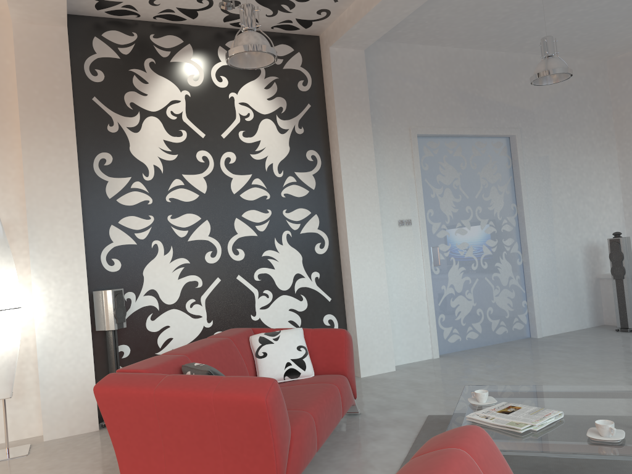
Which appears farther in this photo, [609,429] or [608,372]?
[608,372]

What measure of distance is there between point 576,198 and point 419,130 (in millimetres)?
2482

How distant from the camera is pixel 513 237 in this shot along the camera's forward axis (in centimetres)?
667

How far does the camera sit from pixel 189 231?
4998 mm

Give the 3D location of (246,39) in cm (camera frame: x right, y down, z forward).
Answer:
(-49, -140, 388)

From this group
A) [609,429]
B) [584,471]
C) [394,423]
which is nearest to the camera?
[609,429]

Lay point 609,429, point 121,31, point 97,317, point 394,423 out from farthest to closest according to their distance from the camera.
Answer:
point 121,31, point 97,317, point 394,423, point 609,429

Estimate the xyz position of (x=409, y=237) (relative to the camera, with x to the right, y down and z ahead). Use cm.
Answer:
(102, 0, 596)

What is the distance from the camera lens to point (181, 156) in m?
5.02

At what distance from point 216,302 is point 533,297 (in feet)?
12.7

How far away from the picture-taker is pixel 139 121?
16.0 feet

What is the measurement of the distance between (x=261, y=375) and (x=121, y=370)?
1.13 m

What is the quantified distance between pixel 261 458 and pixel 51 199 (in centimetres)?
296

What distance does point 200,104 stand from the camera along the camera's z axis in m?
5.12

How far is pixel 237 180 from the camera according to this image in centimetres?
522

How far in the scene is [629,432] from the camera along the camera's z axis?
2508 mm

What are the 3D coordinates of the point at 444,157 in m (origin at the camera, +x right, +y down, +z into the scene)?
(1.49, -0.92, 6.33)

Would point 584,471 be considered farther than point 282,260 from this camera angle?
No

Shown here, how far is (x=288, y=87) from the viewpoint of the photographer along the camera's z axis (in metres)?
5.50

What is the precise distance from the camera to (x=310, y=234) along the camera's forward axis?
548cm

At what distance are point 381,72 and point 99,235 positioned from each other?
3365mm

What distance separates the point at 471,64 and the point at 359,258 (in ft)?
9.33

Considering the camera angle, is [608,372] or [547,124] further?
[547,124]
